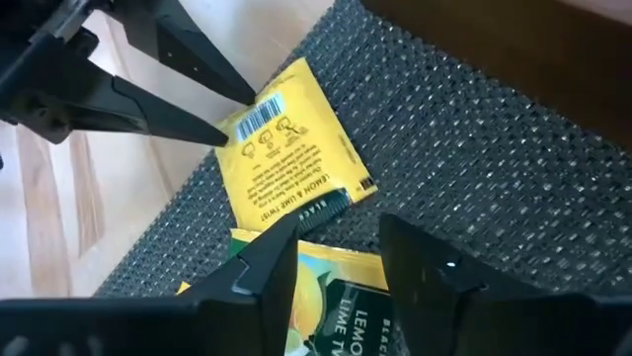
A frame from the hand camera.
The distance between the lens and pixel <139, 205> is 0.193 m.
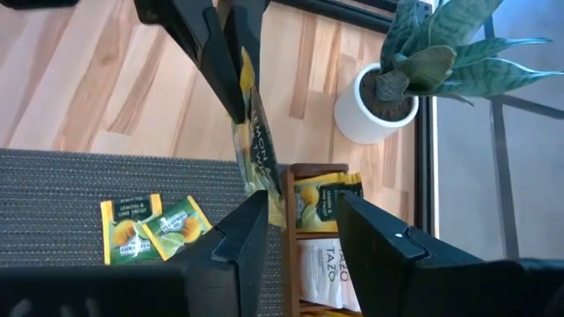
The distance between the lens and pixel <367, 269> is 0.080 m.
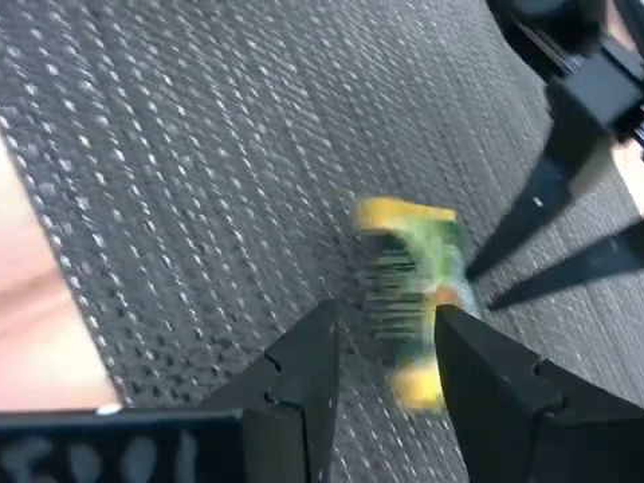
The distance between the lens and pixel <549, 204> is 0.150 m.
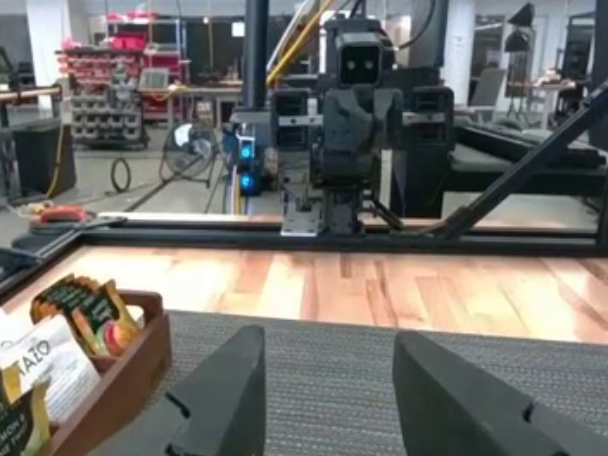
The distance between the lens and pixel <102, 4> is 4.206 m.
